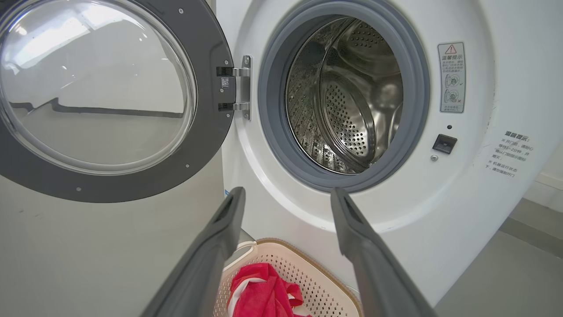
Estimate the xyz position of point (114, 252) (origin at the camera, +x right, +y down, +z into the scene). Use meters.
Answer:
(-0.453, 0.265, 0.585)

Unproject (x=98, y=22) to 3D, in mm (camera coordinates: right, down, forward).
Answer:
(-273, -203, 316)

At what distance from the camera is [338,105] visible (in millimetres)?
708

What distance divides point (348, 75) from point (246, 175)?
1.399 ft

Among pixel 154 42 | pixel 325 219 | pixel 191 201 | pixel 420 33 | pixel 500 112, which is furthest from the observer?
pixel 191 201

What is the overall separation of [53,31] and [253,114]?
1.166 ft

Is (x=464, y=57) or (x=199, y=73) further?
(x=199, y=73)

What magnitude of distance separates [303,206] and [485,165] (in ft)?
1.062

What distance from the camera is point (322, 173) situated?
0.465 meters

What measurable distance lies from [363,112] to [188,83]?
51.3 cm

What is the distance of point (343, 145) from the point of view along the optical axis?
73.8cm

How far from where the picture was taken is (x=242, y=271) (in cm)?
48.4

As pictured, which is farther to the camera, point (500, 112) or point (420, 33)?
point (420, 33)

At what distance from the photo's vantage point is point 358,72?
0.633 metres

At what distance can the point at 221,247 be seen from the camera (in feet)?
0.240

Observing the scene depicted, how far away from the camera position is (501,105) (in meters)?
0.217

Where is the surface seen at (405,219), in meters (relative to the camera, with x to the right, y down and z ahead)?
(0.195, 0.096, 0.328)

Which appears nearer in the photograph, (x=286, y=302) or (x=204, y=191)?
(x=286, y=302)

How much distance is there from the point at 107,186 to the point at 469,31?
62.2cm

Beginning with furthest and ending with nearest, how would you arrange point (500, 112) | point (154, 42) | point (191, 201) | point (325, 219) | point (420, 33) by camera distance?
1. point (191, 201)
2. point (325, 219)
3. point (154, 42)
4. point (420, 33)
5. point (500, 112)

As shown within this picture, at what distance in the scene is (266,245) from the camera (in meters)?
0.519

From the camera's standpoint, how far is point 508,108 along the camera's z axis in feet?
0.703

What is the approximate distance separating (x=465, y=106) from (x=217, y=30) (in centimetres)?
42.1
